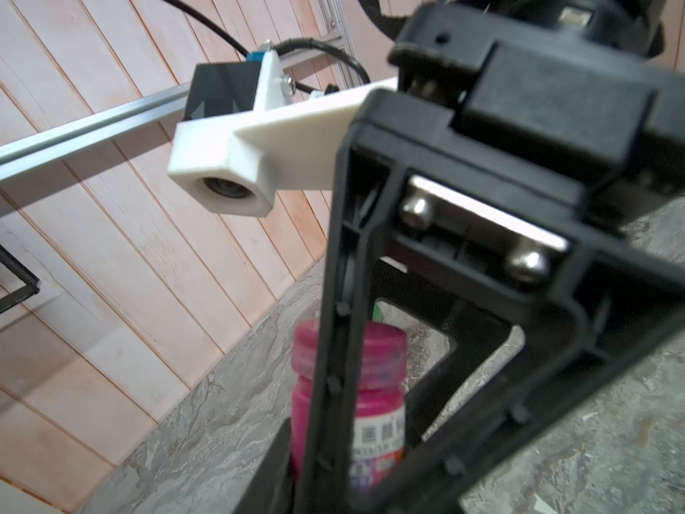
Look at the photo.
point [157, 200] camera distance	471 mm
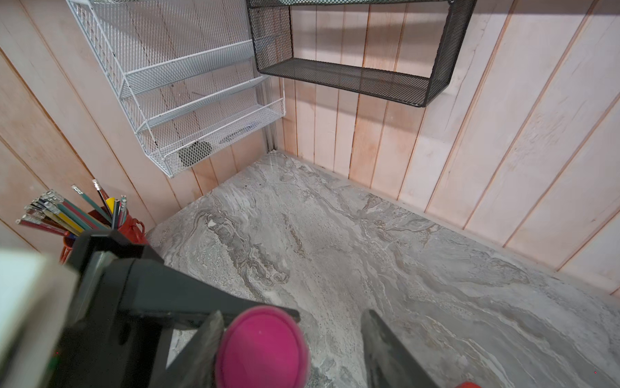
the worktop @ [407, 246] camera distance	462 mm
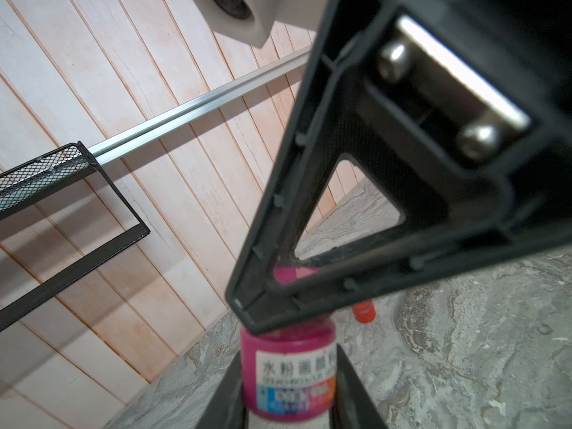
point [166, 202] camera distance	480 mm
